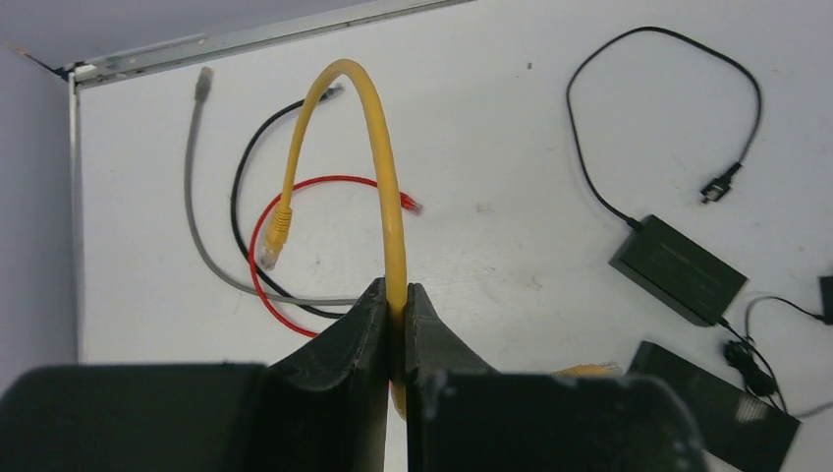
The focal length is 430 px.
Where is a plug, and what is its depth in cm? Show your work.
Location: (718, 187)
Opposite edges: (701, 202), (739, 169)
Apparent span = sqrt((739 - 701)**2 + (202 - 169)**2) = 50 px
Actual span ~ 5.0 cm
Depth = focal length * actual span / apparent span = 430 * 5.0 / 50 = 43.0 cm
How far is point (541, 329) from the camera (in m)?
0.441
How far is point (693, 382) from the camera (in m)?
0.392
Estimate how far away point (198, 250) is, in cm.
49.6
